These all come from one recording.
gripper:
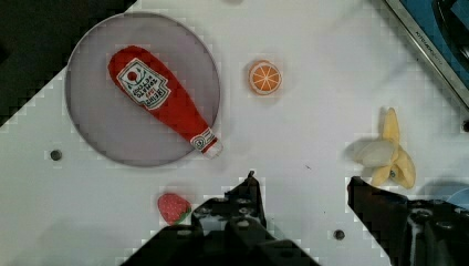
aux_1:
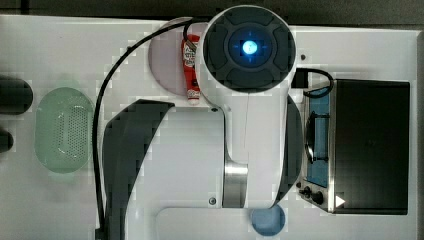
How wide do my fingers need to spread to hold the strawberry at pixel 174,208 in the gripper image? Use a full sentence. The strawberry at pixel 174,208 in the gripper image has a width of 5.3 centimeters.
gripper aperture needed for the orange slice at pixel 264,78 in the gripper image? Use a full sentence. In reality, the orange slice at pixel 264,78 in the gripper image is 5.3 centimeters wide.
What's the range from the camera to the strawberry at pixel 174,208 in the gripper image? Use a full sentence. Along the camera's viewing axis, the strawberry at pixel 174,208 in the gripper image is 54.3 centimeters out.
